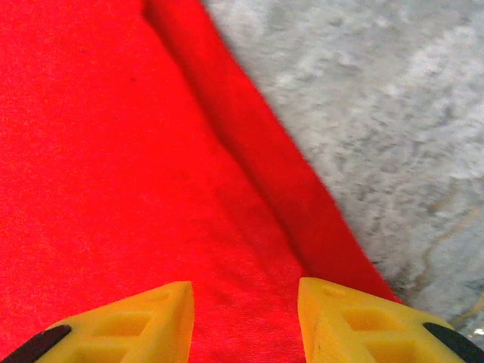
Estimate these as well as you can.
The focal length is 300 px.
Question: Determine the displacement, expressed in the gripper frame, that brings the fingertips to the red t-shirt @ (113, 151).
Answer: 5.7 cm to the left, then 3.0 cm up, then 5.1 cm forward.

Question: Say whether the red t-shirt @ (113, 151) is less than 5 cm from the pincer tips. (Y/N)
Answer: N.

